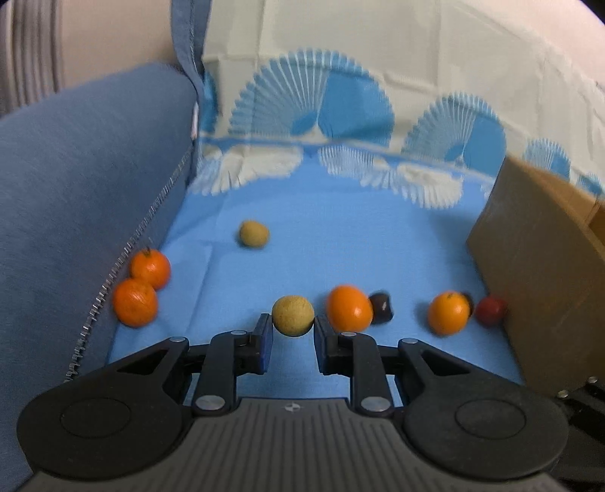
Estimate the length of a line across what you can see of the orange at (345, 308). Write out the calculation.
True size ≈ 3.6 cm
Opposite edges: (326, 308), (372, 308)
Apparent size = 372 − 326 = 46 px
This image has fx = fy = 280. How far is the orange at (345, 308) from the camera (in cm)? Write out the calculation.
Distance from the camera = focal length × true size / apparent size = 280 × 3.6 / 46 = 21.9 cm
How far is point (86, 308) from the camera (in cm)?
15.1
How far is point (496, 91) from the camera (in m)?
0.397
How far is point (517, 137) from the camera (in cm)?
44.6
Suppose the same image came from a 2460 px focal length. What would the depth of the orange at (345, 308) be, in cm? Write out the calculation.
Distance from the camera = focal length × true size / apparent size = 2460 × 3.6 / 46 = 192.5 cm
